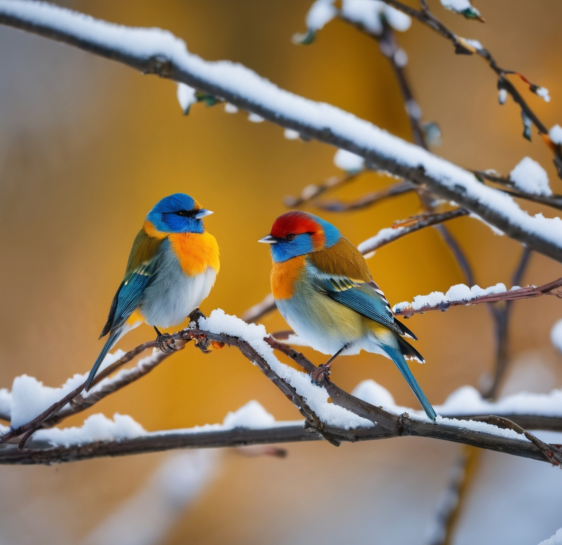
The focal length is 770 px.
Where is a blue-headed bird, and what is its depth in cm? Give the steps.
Location: (335, 296)
Edge pixels: (274, 222), (434, 420)
Size in pixels = sqrt((434 - 274)**2 + (420 - 222)**2) = 255 px
True size ~ 12.8 cm
Depth = focal length * true size / size in pixels = 770 * 12.8 / 255 = 38.7 cm
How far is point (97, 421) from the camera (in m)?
0.380
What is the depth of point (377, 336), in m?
0.368
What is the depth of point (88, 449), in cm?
37.2
